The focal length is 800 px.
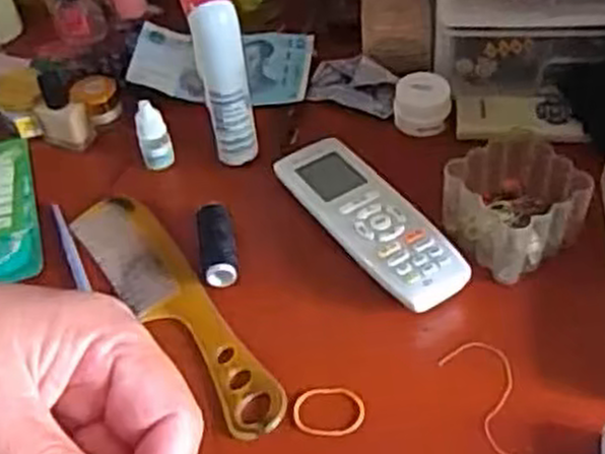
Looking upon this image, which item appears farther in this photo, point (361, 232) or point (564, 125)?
point (564, 125)

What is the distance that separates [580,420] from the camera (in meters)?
0.417

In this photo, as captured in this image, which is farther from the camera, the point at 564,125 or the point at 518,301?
the point at 564,125

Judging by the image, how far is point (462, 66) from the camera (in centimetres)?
58.5

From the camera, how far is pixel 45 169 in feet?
1.976

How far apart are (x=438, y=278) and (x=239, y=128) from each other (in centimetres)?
17.9

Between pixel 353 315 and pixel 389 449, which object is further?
pixel 353 315

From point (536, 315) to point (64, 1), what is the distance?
46.1 cm

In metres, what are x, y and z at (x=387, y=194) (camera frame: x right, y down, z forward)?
(0.056, -0.021, 0.513)

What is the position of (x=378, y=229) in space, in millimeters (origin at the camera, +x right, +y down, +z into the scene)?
(48, 1, 495)

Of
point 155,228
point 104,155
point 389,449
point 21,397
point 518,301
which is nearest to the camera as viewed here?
point 21,397

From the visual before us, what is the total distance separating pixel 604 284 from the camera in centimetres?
47.6

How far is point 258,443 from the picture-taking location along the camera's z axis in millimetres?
429

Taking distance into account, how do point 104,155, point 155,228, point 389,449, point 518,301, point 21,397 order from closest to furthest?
point 21,397 → point 389,449 → point 518,301 → point 155,228 → point 104,155

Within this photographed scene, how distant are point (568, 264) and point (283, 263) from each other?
182mm

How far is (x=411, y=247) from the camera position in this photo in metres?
0.479

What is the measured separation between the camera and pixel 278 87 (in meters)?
0.619

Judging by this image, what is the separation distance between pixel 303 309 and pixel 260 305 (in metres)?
0.027

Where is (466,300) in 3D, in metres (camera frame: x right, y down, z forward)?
(0.100, 0.044, 0.478)

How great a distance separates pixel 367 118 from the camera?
0.598 meters

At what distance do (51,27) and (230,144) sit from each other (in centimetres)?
23.2

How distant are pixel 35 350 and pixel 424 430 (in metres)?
0.252

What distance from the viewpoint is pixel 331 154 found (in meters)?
0.553
